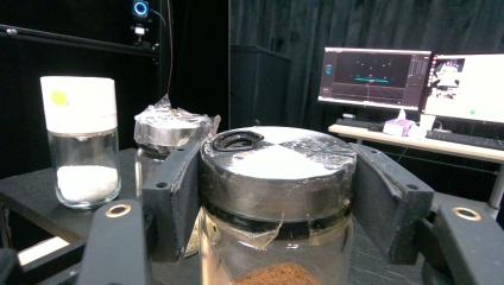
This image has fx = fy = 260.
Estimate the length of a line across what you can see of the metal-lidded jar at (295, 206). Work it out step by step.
Real size: about 4.5 cm
Edge pixels: (204, 205), (351, 207)
Size in pixels = sqrt((351 - 204)^2 + (207 - 205)^2) = 147 px
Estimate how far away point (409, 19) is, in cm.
166.8
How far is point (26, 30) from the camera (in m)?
0.91
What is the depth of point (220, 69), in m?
1.40
